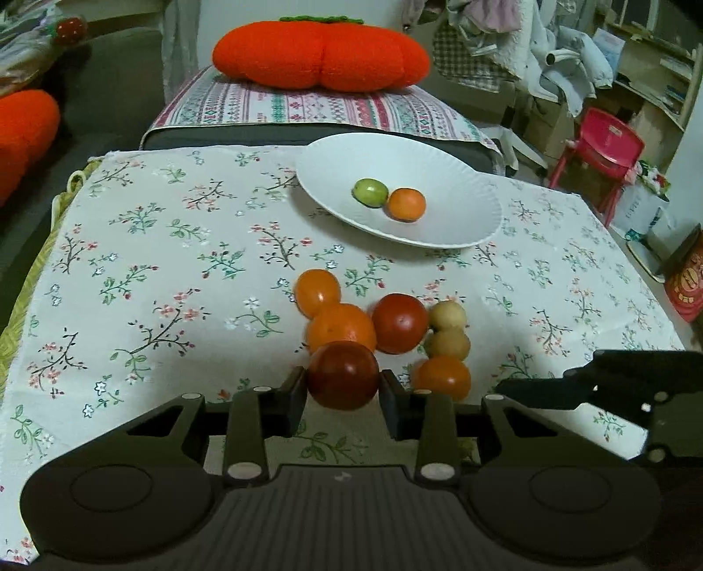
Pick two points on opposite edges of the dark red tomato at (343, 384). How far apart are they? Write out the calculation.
Actual size ≈ 3.2 cm
Edge pixels: (343, 341), (343, 410)
Apparent size = 410 - 341 = 69 px
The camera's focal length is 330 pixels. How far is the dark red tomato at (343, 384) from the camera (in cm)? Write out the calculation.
Depth = focal length × actual size / apparent size = 330 × 3.2 / 69 = 15.3 cm
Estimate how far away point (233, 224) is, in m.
0.287
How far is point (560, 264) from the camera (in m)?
0.336
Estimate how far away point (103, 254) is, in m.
0.235
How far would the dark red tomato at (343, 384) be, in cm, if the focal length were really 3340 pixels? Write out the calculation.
Depth = focal length × actual size / apparent size = 3340 × 3.2 / 69 = 154.9 cm
